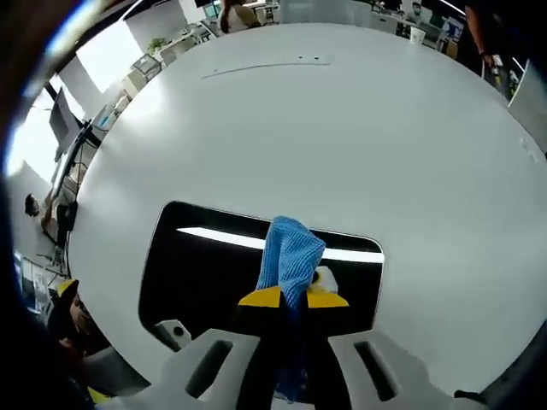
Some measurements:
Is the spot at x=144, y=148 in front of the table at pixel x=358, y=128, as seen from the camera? no
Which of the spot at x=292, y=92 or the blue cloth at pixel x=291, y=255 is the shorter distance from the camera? the blue cloth at pixel x=291, y=255
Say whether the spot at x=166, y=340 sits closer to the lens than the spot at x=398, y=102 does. yes
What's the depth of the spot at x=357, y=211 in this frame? about 6.0 inches
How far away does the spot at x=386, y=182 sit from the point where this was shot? about 6.2 inches
